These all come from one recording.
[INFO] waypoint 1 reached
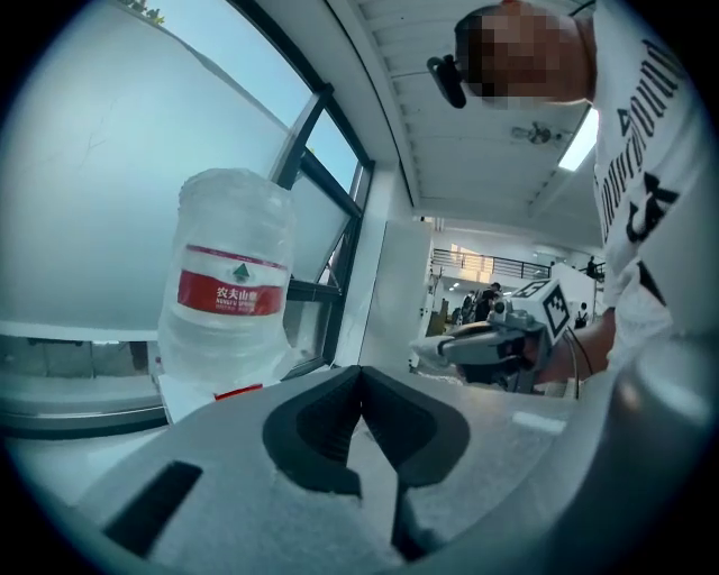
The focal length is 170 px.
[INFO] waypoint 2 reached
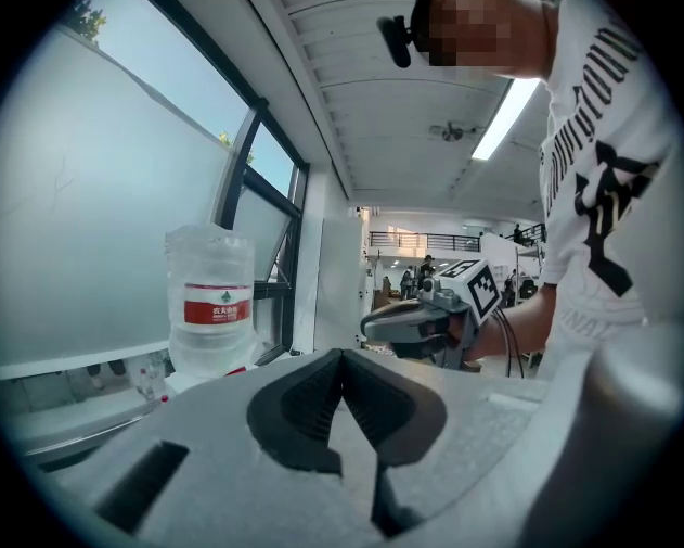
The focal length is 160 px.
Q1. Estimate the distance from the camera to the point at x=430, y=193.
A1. Roughly 8.8 feet from the viewpoint.

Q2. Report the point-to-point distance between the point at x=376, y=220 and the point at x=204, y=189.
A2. Roughly 16.7 feet.

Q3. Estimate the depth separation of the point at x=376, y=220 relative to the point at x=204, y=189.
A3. Approximately 14.8 feet.

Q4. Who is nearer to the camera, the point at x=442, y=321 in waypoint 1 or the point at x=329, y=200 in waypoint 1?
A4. Going with the point at x=329, y=200 in waypoint 1.

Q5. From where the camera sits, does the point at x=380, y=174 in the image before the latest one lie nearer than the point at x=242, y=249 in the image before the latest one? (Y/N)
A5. N

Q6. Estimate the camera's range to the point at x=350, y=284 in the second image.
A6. The camera is 5.3 feet from the point at x=350, y=284 in the second image.

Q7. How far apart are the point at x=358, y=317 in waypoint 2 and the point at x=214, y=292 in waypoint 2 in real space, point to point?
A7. approx 4.9 feet

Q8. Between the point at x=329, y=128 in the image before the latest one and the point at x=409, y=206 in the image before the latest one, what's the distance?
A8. 5.5 feet or so.

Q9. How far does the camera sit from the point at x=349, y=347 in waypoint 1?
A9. It's 5.0 feet away.

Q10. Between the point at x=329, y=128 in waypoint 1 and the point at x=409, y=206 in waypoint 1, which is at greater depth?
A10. Probably the point at x=409, y=206 in waypoint 1.

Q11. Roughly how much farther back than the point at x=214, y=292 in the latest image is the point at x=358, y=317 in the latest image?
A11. Approximately 4.4 feet.

